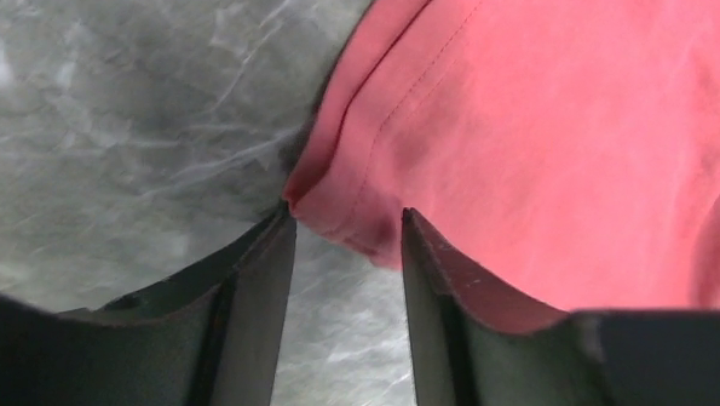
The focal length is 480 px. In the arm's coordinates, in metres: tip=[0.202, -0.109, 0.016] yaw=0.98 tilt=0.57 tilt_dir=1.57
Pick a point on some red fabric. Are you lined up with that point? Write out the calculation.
Red fabric: pixel (542, 86)
Where the gripper would land: (345, 214)
Offset right in the picture ≈ 0.077 m
Offset up in the picture ≈ 0.027 m
Picture right, in the arm's axes = (cos(yaw), sin(yaw)) = (cos(0.98), sin(0.98)) = (0.557, 0.830)
Picture up, in the arm's axes = (-sin(yaw), cos(yaw)) = (-0.830, 0.557)
Move = offset right * picture right + offset up * picture up = 0.077 * (0.557, 0.830) + 0.027 * (-0.830, 0.557) = (0.020, 0.079) m
Target = tip + move = (0.202, -0.109) + (0.020, 0.079) = (0.222, -0.030) m
Length of the move = sqrt(0.020^2 + 0.079^2) = 0.081 m
Lined up (within 0.02 m)? 0.081 >= 0.02, so no
